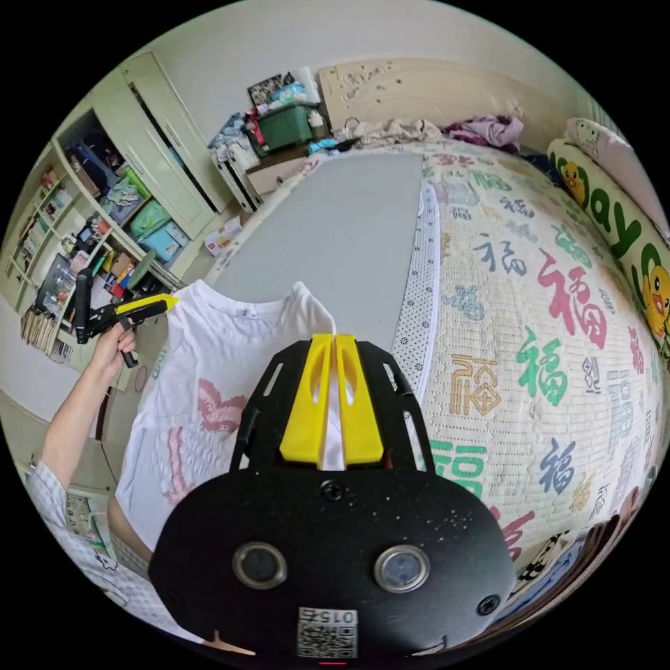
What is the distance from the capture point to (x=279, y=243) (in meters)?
0.516

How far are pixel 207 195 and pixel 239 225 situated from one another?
99.3 cm

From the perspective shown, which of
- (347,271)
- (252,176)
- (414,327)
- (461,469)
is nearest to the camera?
(461,469)

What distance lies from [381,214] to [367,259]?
0.634ft

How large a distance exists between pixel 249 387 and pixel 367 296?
10.93 inches

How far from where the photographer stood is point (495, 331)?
0.922 feet

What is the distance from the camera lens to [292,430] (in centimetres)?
6.6

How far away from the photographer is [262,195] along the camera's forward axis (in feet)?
4.626

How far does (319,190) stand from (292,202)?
117mm

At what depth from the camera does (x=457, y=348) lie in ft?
0.952

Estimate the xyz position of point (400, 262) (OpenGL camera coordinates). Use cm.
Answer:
(13.2, 16.7, -38.2)

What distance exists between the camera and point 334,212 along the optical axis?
20.71 inches

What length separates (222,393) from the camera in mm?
346

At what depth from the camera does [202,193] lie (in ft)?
5.442

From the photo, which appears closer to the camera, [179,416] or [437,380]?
[437,380]

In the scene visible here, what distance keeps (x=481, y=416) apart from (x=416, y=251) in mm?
349

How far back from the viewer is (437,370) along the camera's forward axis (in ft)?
0.939

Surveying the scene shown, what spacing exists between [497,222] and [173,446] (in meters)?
1.010

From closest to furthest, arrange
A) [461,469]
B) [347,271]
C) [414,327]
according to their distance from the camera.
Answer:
[461,469]
[414,327]
[347,271]

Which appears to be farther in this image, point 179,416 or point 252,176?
point 252,176

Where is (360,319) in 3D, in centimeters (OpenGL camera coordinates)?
(4.0, 4.0, -34.6)

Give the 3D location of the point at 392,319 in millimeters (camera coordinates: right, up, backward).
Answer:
(95, 39, -333)

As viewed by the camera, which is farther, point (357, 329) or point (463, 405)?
point (357, 329)
